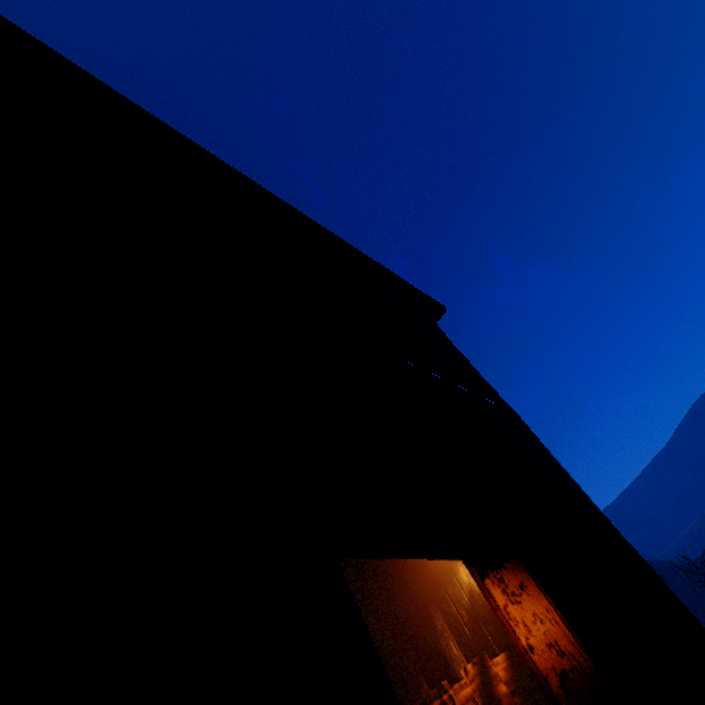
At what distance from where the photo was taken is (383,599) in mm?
6981

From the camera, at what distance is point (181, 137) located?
4501 mm

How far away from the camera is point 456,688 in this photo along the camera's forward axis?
6109 mm

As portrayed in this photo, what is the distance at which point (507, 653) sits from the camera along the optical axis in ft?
19.3

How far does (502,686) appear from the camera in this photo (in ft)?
19.1

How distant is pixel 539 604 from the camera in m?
2.85

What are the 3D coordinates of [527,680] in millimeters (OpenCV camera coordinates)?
(1766, 3332, 5689)

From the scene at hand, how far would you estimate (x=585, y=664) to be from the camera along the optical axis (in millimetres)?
2661

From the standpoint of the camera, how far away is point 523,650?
9.28ft

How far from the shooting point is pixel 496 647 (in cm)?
597
